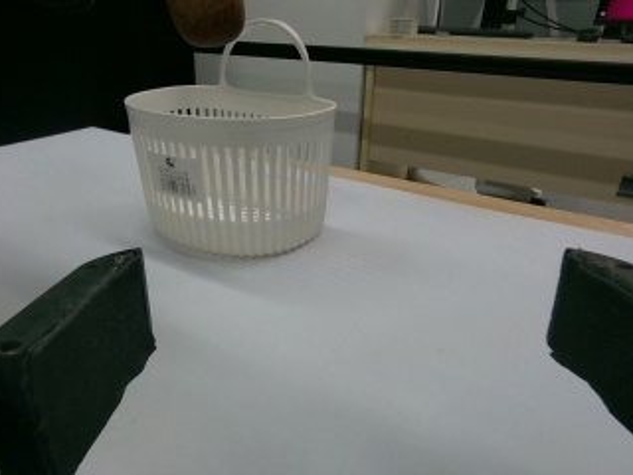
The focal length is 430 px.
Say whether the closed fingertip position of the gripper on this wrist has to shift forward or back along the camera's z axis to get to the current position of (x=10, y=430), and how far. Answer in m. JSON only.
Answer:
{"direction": "back", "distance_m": 0.054}

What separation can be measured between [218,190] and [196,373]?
0.122 metres

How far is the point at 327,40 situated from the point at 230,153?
4.369ft

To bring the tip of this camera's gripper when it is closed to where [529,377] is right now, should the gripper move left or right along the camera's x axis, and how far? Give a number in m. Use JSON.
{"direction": "right", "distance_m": 0.099}

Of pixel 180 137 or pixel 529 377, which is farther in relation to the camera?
pixel 180 137

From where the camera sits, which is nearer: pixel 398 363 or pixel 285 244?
pixel 398 363

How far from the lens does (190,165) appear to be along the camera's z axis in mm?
276

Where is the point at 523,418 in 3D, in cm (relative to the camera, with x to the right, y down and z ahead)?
(9.2, 8.1, 19.2)

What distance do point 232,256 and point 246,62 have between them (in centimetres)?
149.9

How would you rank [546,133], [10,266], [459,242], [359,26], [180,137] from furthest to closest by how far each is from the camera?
[359,26] > [546,133] > [459,242] > [10,266] > [180,137]

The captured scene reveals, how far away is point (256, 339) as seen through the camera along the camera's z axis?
23.4cm

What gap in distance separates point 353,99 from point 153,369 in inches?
55.33

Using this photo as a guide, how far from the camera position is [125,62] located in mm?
1203

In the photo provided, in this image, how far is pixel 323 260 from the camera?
12.39 inches

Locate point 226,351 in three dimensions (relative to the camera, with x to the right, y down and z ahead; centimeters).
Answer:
(-4.7, 6.0, 22.5)

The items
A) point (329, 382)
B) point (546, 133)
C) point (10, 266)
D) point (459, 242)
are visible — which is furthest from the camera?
point (546, 133)

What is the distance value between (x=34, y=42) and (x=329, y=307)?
1.028 meters

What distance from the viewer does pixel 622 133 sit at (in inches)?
46.56

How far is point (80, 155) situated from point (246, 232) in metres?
0.346

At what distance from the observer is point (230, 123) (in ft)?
0.861

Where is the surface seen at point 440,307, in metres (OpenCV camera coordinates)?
(0.076, 0.043, 0.265)

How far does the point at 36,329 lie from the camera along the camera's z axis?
6.2 cm

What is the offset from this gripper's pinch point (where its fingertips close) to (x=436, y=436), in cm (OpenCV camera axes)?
(4.3, 7.8, 6.9)

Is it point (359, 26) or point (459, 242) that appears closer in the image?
point (459, 242)

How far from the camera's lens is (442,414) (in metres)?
0.192

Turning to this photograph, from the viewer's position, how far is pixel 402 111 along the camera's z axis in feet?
4.782

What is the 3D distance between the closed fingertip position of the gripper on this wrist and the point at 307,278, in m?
0.181
